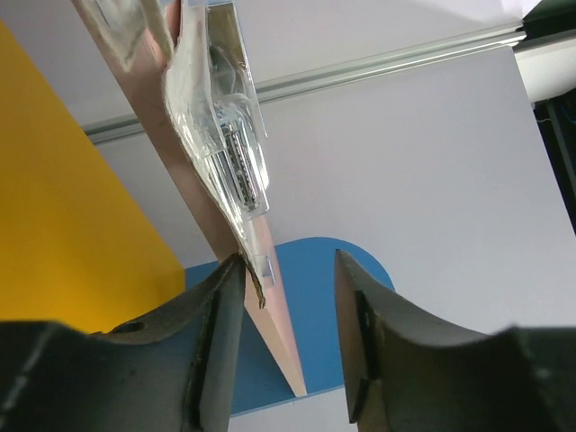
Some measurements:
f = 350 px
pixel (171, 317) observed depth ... 3.2 inches
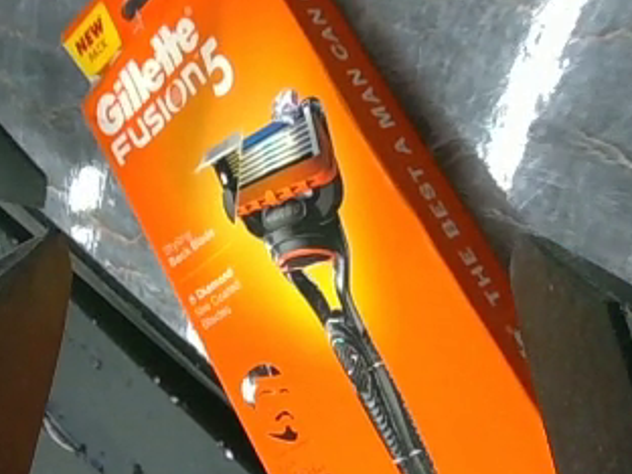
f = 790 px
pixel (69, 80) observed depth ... 12.8 inches
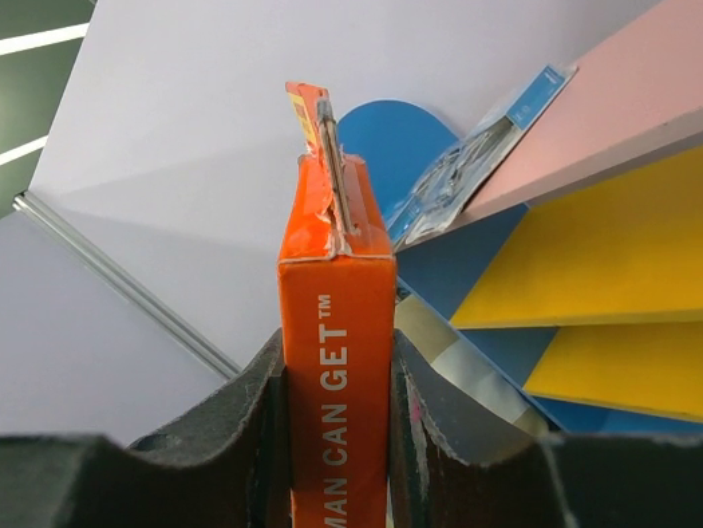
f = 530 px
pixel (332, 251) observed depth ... 4.2 inches
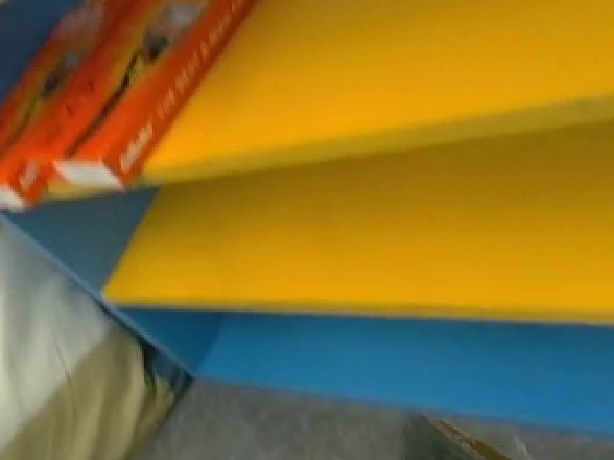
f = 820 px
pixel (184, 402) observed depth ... 29.1 inches
